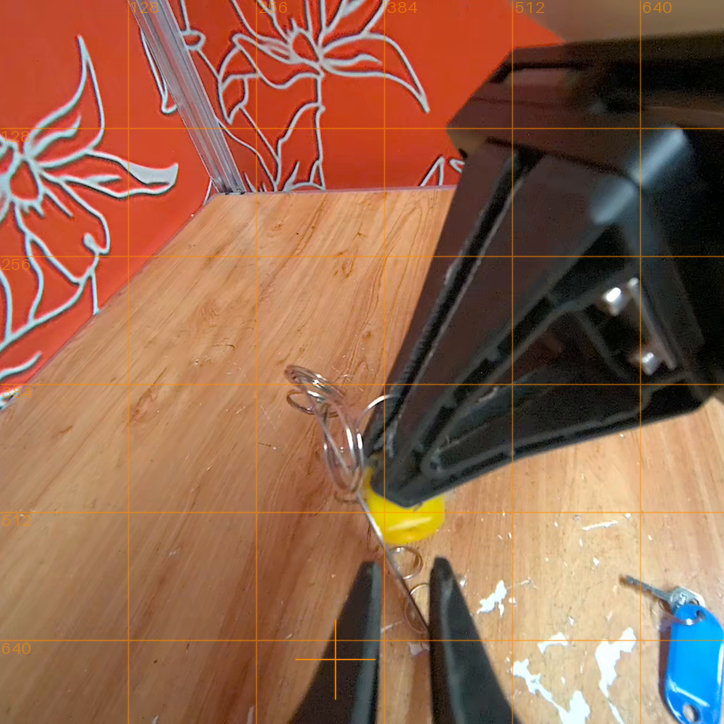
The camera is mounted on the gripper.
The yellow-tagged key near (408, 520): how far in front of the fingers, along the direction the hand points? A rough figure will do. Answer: 2 cm.
